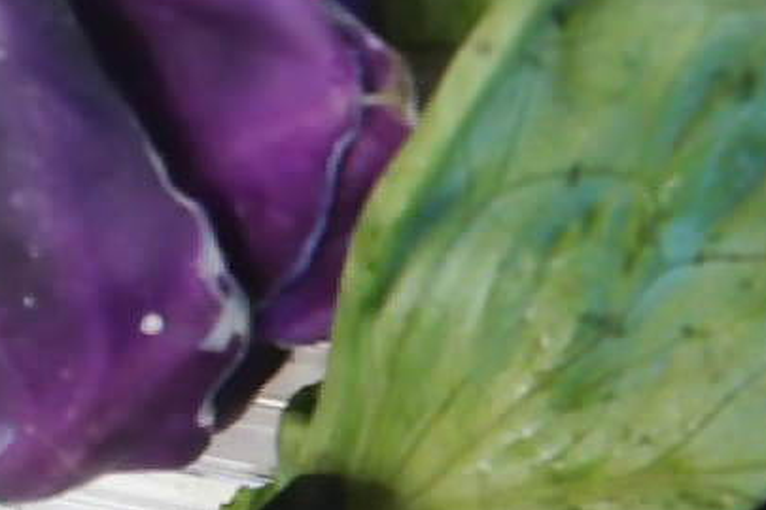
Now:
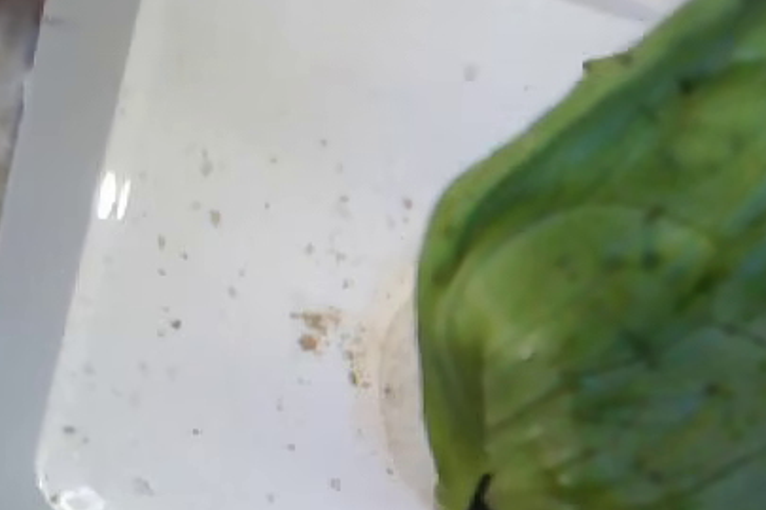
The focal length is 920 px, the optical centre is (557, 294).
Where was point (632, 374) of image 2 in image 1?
moved
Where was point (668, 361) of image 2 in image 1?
moved
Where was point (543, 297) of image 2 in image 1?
moved
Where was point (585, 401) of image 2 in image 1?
moved
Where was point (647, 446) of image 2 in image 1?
moved
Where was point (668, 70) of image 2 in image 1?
moved
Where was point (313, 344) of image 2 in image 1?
out of view
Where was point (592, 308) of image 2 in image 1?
moved
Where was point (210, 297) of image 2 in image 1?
out of view
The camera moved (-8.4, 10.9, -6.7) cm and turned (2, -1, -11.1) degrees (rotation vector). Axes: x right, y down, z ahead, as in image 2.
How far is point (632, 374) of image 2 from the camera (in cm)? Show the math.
Same point in image 1: it moved, so can't triangulate
Depth by eye ≈ 9.2 cm
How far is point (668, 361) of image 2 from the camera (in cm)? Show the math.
Same point in image 1: it moved, so can't triangulate
Depth by eye ≈ 9.3 cm
